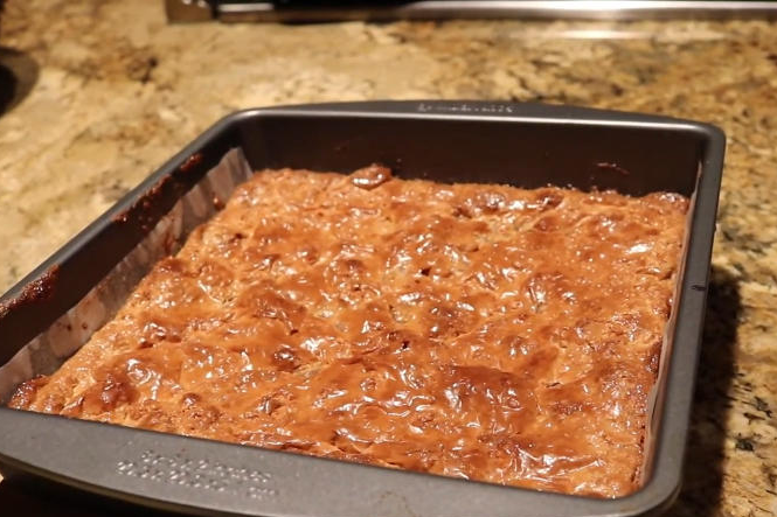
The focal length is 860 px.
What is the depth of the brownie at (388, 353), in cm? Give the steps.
Opposite edges: (26, 382), (644, 471)
Real size ~ 25.4 cm
Size in pixels = sqrt((644 - 26)**2 + (471 - 382)**2) = 624 px
Distance = focal length * real size / size in pixels = 860 * 25.4 / 624 = 35.0 cm
